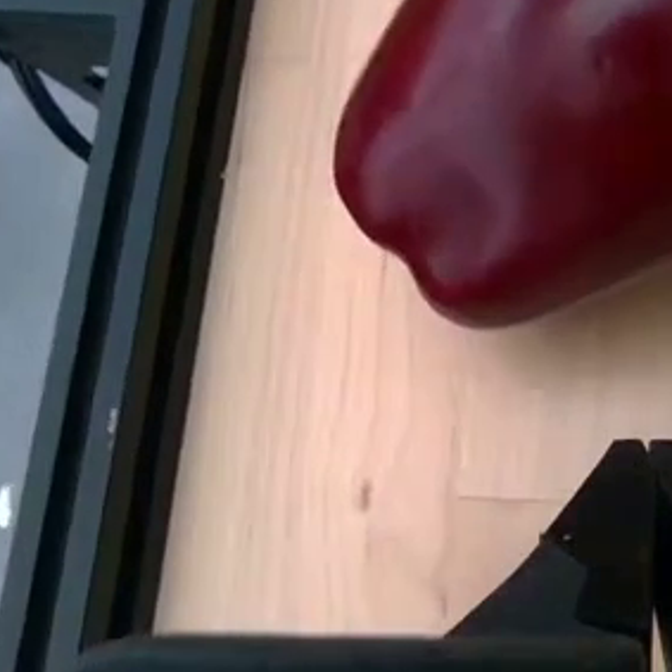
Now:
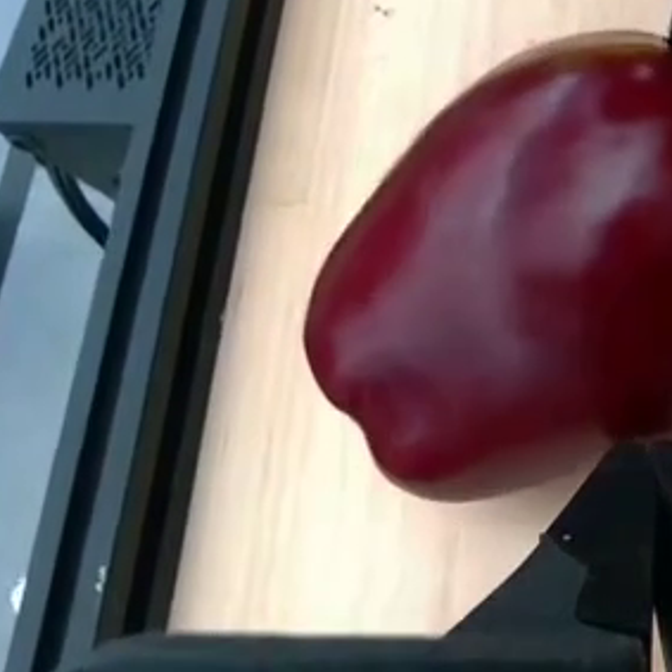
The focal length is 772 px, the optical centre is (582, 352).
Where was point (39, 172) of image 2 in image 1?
[1, 69]
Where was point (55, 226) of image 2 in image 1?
[22, 128]
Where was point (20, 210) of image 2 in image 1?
out of view
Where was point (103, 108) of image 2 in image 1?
out of view
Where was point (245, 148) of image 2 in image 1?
[243, 7]
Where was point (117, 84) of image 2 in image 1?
out of view
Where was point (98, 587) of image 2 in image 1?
[110, 436]
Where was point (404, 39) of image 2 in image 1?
out of view
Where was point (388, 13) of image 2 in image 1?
out of view
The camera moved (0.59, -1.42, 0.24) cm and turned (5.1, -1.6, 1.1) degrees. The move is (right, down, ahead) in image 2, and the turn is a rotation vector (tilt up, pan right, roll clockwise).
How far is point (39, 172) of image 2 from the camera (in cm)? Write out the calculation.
In image 1: (1, 69)
Lens distortion: too large to triangulate
Depth ≈ 135.9 cm
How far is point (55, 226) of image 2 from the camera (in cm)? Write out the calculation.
In image 1: (22, 128)
Lens distortion: too large to triangulate
Depth ≈ 131.6 cm
